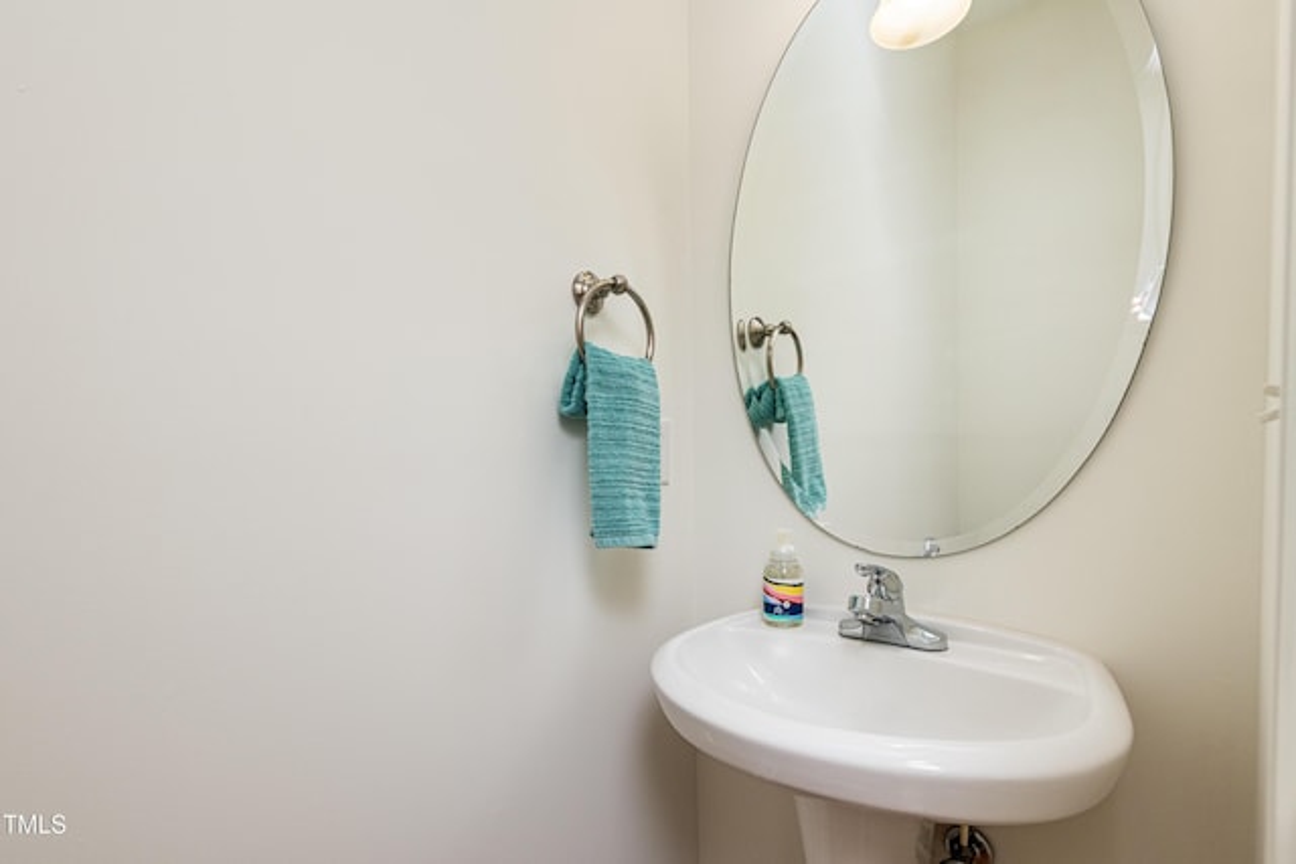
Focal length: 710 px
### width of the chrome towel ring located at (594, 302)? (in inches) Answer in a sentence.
The width across the chrome towel ring located at (594, 302) works out to 5.0 inches.

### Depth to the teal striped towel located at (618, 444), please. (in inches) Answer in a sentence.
The teal striped towel located at (618, 444) sits 35.4 inches from the camera.

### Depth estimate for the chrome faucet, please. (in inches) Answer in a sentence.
Along the camera's viewing axis, the chrome faucet is 35.9 inches out.

